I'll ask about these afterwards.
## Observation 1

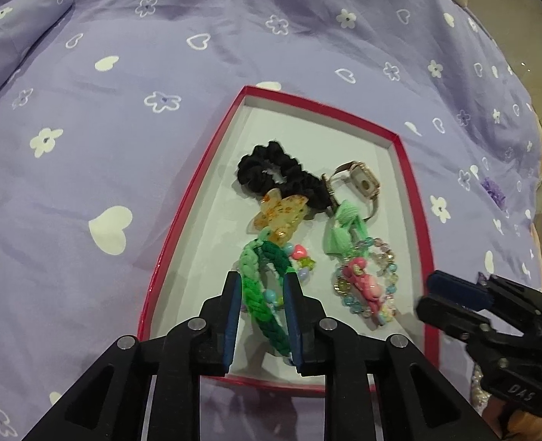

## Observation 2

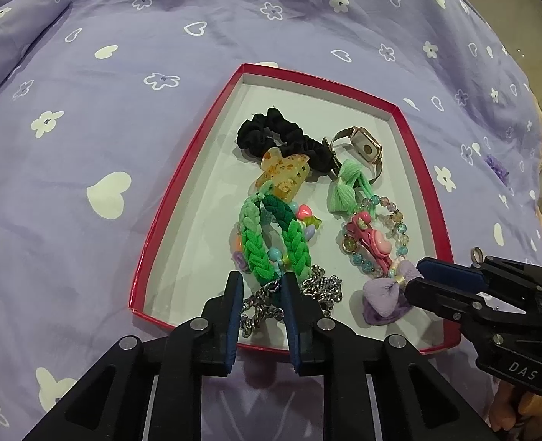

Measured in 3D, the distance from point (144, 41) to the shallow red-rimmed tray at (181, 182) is 279 mm.
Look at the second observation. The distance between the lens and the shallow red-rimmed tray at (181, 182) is 149 mm.
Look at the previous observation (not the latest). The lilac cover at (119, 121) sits 190 mm from the camera.
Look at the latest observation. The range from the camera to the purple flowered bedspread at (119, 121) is 173 mm.
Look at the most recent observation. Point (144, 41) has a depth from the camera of 235 mm.
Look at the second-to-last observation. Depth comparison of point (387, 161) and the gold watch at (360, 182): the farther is point (387, 161).
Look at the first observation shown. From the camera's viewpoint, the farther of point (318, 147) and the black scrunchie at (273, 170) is point (318, 147).
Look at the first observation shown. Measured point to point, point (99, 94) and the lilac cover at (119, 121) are 67 mm apart.
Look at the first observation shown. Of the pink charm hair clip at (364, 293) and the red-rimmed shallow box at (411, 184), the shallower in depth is the pink charm hair clip.
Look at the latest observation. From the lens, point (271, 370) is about 112 mm away.
